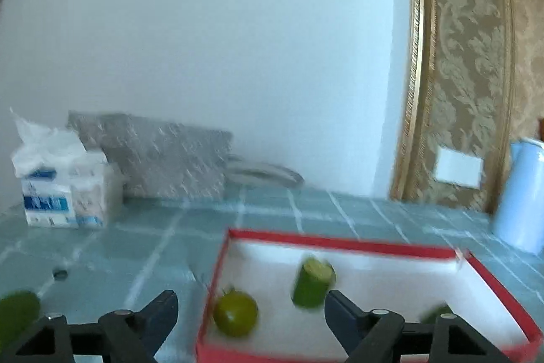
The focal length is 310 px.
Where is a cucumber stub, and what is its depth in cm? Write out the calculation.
Position in the image: (316, 277)
Endpoints: (306, 307), (322, 262)
Apparent size = √((322 − 306)² + (307 − 262)²) = 48 px
Real size ≈ 4.4 cm
Distance from the camera = focal length × real size / apparent size = 310 × 4.4 / 48 = 28.4 cm
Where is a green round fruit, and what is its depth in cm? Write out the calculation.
Position in the image: (235, 311)
Endpoints: (229, 336), (241, 291)
Apparent size = √((241 − 229)² + (336 − 291)²) = 47 px
Real size ≈ 3.6 cm
Distance from the camera = focal length × real size / apparent size = 310 × 3.6 / 47 = 23.7 cm
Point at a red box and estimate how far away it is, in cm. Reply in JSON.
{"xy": [223, 358], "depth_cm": 18.0}
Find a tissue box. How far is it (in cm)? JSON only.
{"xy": [84, 196], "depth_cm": 36.1}
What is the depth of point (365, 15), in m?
0.674
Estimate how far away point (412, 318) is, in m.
0.270
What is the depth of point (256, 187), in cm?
63.1
